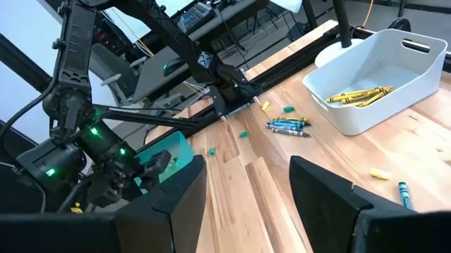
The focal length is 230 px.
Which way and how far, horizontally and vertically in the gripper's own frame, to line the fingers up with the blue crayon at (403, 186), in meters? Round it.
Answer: 0.22 m to the right, 0.13 m down
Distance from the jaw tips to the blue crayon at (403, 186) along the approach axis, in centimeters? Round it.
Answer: roughly 16 cm
